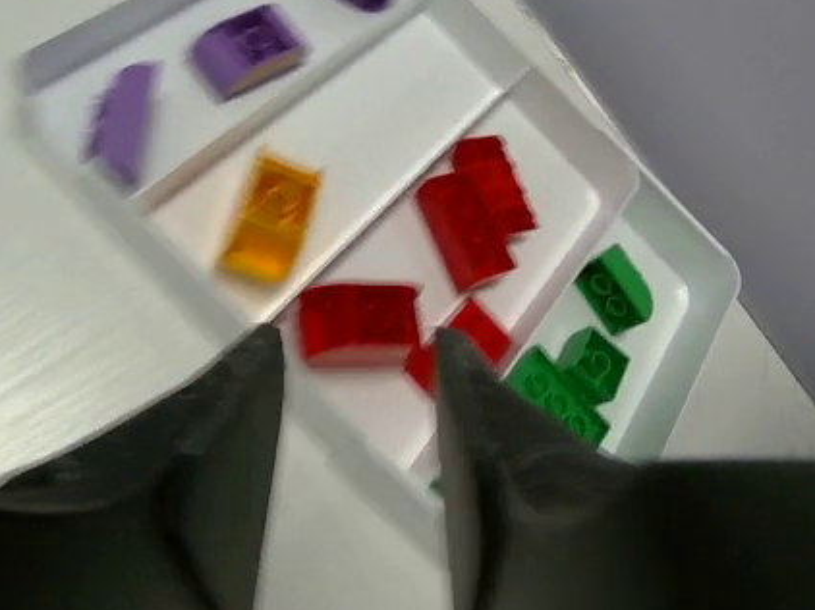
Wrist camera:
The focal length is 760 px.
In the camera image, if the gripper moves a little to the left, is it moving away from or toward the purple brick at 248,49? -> toward
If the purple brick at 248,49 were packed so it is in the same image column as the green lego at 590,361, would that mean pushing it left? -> no
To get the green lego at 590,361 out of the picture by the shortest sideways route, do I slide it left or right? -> right
